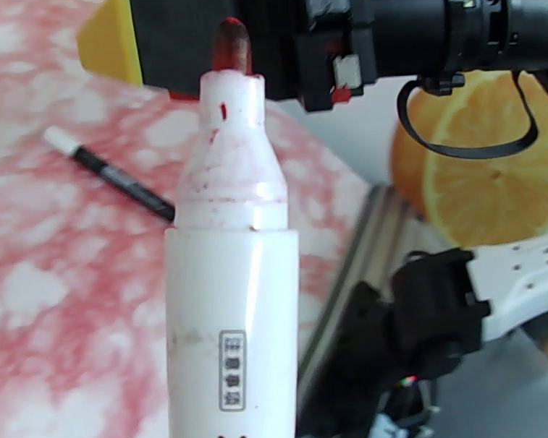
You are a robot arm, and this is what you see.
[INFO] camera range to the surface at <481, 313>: 13 inches.
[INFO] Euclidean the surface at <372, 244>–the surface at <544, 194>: 11 inches.
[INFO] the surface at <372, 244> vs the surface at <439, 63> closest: The surface at <439, 63>.
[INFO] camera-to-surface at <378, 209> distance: 25 inches.
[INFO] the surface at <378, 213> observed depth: 25 inches.
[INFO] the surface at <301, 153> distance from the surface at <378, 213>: 5 inches.
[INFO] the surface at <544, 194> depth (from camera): 24 inches.
